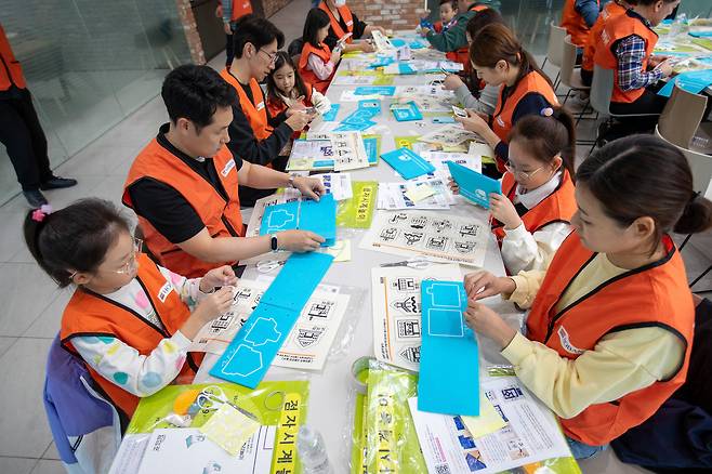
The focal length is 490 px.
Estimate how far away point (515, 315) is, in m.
1.008
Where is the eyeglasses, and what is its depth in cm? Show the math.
Pixel: (129, 263)
Edge pixels: (69, 278), (142, 247)
Span in pixels = √((142 - 69)² + (278 - 247)²) = 79 px
Real span ≈ 15.4 cm
Distance = focal length · real span / span in pixels = 490 · 15.4 / 79 = 95.5 cm
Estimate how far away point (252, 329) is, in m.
0.983
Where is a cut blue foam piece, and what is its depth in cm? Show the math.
Pixel: (272, 320)
Edge pixels: (229, 381), (318, 253)
Span in pixels = √((318 - 229)² + (381 - 253)²) = 156 px
Real span ≈ 31.7 cm
Distance = focal length · real span / span in pixels = 490 · 31.7 / 156 = 99.6 cm
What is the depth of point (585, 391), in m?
0.777
